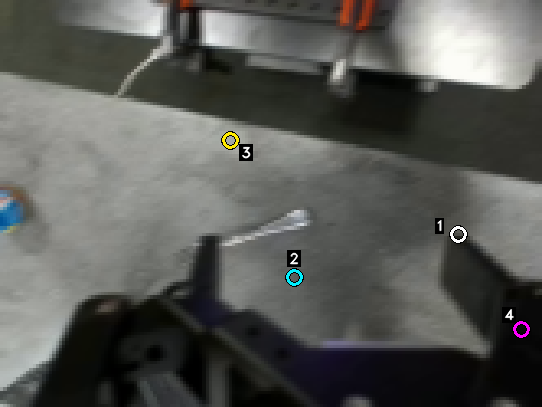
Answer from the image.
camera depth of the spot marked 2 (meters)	0.557
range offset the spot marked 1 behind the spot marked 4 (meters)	0.412
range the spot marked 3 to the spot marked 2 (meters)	0.201
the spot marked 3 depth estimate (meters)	0.536
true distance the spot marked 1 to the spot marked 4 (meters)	0.445
